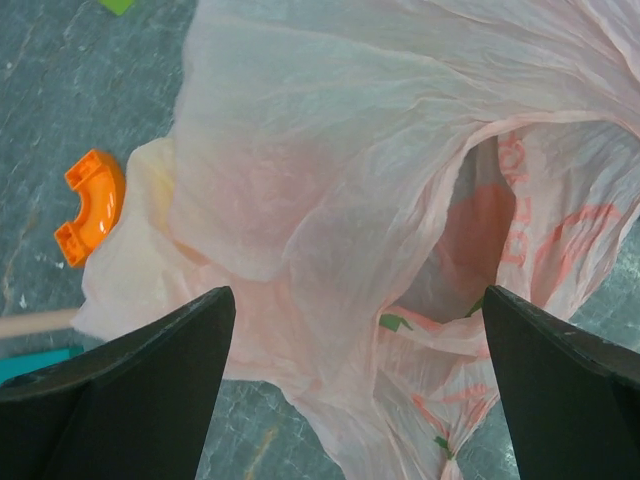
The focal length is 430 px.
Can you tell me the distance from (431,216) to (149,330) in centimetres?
10.6

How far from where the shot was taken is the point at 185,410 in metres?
0.112

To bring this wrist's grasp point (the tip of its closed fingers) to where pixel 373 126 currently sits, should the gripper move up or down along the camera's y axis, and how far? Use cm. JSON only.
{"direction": "up", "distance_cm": 6.6}

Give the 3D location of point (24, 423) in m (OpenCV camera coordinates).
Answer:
(-0.039, 0.024, 0.061)

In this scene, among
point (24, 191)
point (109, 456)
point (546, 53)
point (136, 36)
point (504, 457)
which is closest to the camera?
point (109, 456)

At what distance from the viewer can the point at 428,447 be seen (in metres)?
0.249

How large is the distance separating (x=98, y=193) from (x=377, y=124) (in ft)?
0.822

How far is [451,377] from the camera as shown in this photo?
0.195 m

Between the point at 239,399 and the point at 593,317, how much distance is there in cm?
23.0

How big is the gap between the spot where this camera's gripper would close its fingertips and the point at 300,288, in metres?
0.040

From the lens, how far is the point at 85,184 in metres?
0.343

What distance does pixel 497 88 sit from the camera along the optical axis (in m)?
0.181

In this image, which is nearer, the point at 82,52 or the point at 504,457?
the point at 504,457

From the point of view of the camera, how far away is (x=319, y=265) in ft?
0.587

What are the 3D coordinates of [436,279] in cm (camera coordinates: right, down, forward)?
(7.1, 2.4, 25.9)

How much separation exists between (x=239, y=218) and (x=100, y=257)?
3.06 inches

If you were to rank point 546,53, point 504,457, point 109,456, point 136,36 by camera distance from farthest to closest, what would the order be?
point 136,36 → point 504,457 → point 546,53 → point 109,456

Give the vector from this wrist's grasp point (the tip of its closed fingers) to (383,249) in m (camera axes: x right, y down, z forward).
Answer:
(0.012, -0.015, 0.021)

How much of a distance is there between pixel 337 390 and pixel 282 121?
0.124 metres

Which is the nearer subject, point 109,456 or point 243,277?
point 109,456

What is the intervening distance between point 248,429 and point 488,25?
0.909 ft

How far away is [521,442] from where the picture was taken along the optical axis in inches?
4.34

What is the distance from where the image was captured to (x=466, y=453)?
0.247 meters

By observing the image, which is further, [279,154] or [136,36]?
[136,36]

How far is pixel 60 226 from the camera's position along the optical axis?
1.210 ft

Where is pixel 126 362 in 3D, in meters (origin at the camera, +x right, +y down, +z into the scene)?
(-0.037, 0.024, 0.087)

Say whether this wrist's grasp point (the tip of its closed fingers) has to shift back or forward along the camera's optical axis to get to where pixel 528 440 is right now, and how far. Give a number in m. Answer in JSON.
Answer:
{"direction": "back", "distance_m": 0.044}
